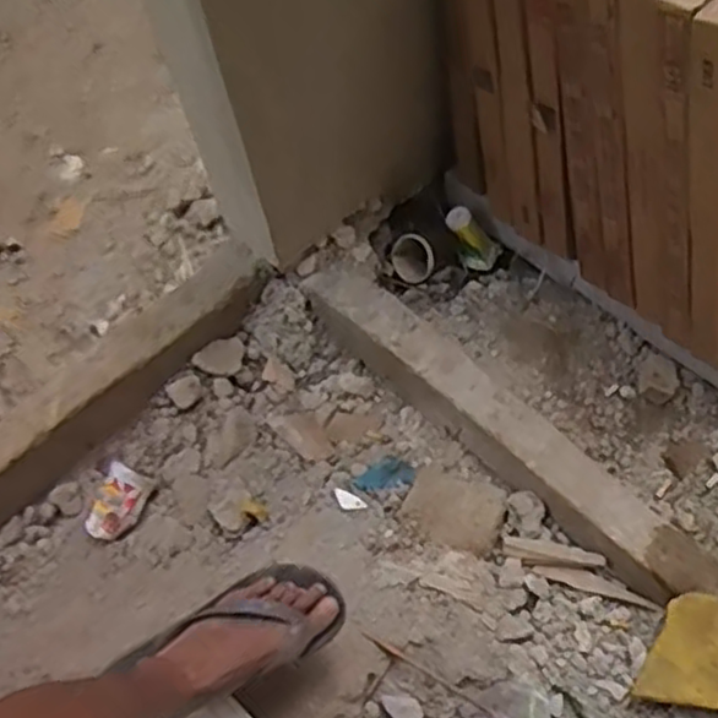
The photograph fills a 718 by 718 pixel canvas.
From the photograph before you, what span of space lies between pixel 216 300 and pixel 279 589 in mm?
448

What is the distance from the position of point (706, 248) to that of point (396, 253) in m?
0.483

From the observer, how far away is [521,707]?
1.005m

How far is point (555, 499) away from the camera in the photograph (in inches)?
41.58

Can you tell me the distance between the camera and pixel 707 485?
1116 mm

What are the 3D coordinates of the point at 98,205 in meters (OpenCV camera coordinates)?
(-0.491, -0.291, 1.644)

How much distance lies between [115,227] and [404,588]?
92.7 centimetres

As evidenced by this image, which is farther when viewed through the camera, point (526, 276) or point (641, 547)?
point (526, 276)

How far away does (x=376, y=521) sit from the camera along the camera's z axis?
1114 millimetres

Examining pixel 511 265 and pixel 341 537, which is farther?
pixel 511 265

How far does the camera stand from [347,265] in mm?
1237

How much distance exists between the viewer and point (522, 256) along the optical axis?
1.274 m

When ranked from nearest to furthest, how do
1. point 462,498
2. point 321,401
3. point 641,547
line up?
point 641,547
point 462,498
point 321,401

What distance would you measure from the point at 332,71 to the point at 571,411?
1.871 ft

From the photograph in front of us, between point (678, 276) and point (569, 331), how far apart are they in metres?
0.227

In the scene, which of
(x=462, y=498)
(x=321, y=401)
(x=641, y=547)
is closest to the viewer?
(x=641, y=547)

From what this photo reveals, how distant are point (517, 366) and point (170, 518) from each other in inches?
20.55

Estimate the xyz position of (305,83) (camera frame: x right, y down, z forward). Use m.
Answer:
(-0.071, -0.370, 1.152)

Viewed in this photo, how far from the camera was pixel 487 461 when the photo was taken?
1.129 meters

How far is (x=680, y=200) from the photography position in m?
0.947

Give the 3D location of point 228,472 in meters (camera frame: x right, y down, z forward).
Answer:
(-0.181, 0.158, 1.194)

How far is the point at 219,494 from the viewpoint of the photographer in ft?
3.860

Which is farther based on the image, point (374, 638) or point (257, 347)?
point (257, 347)
